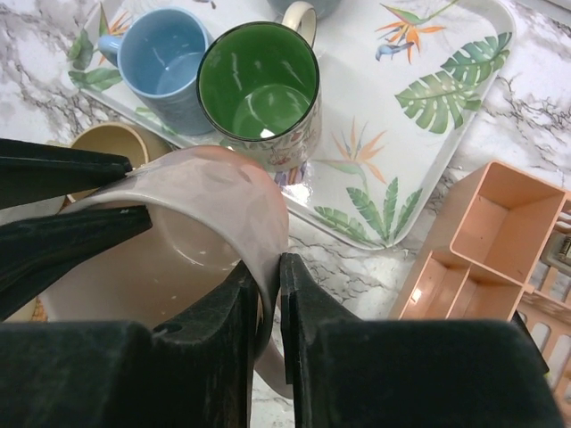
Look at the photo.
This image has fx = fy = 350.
the depth at the green-lined cup located at <258, 89>? 380mm.
Give the depth of the leaf-print tray located at <357, 80> relative to the camera. 388mm.
how much farther is the point at <356, 52> compared to the point at <252, 152> 86mm.
Estimate how far the green-lined cup located at <258, 89> lies from the point at <493, 96> in the physical scene. 255mm.
In the actual world, the leaf-print tray located at <357, 80> is how far from the peach compartment box located at <482, 222>? 201mm.
